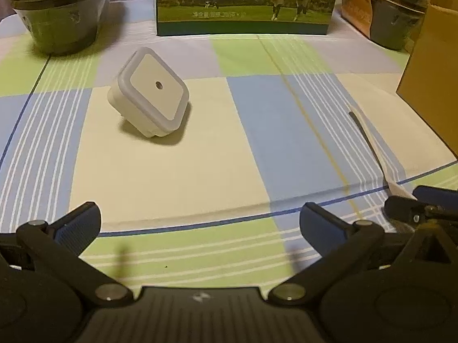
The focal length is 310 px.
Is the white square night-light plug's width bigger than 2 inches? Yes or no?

Yes.

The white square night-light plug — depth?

9 inches.

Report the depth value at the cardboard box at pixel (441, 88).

10 inches.

